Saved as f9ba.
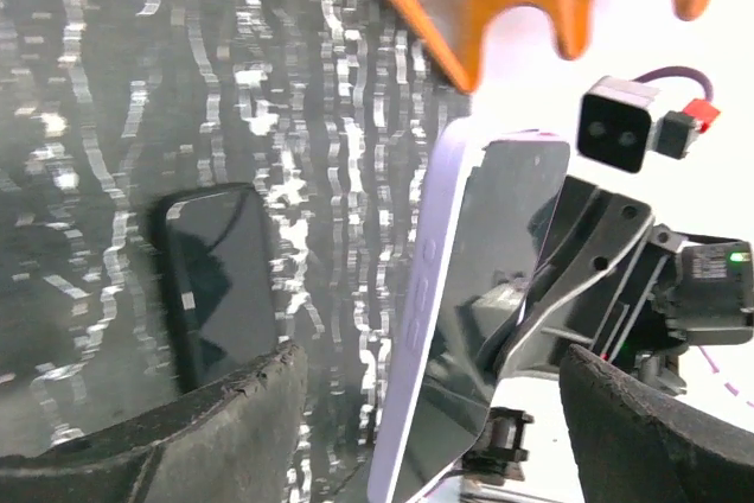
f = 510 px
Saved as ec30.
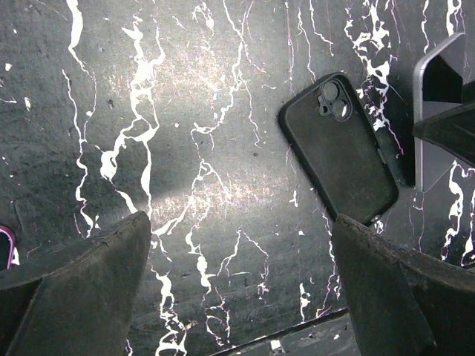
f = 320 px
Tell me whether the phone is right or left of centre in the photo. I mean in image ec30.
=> Right.
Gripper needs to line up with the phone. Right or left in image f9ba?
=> Right.
